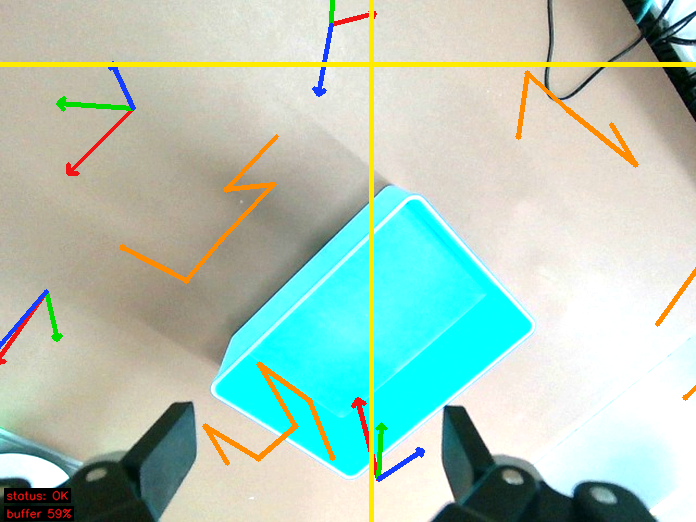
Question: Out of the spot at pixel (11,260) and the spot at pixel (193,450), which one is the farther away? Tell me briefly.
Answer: The spot at pixel (11,260) is farther.

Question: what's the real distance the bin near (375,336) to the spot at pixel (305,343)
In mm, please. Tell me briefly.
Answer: 100 millimetres

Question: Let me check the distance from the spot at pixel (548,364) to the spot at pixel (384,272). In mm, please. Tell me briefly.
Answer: Roughly 329 millimetres in a straight line.

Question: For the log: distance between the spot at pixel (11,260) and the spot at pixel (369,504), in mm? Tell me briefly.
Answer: Around 651 millimetres, point to point.

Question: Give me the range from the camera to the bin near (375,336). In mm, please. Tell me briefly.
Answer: The depth is 597 millimetres.

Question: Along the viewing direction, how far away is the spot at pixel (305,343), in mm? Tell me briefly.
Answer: Its depth is about 585 millimetres.

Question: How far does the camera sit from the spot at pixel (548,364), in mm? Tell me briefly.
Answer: About 669 millimetres from the camera.

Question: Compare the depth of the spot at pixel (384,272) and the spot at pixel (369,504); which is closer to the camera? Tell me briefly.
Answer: the spot at pixel (384,272)

